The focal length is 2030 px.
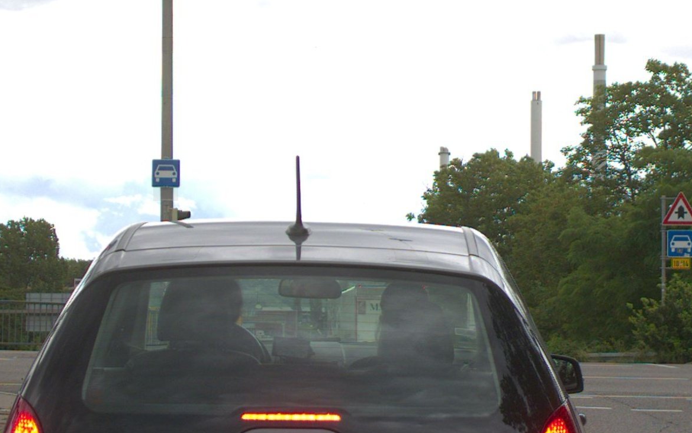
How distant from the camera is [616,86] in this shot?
76228 millimetres

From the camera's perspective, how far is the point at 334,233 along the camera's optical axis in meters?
5.49

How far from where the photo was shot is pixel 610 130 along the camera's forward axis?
73394 mm

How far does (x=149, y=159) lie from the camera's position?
4362cm

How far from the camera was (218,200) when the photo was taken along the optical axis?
4366 cm

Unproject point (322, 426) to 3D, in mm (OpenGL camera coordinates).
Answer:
(-62, -555, -5384)

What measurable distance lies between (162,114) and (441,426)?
38421mm

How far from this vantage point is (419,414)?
5090 mm

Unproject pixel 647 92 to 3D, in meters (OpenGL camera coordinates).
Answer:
(11.06, 4.52, -74.35)

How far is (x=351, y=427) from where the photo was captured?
5.50 m

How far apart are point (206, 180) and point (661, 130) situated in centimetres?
3209

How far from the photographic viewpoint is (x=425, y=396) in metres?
5.56

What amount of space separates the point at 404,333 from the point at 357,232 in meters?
0.45

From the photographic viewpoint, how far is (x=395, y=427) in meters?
5.52

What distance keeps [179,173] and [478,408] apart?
3880cm

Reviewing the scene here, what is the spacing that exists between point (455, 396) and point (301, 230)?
2.56 ft

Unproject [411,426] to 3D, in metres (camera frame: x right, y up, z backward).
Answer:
(0.18, -0.56, -5.43)

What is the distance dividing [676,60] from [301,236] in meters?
71.0
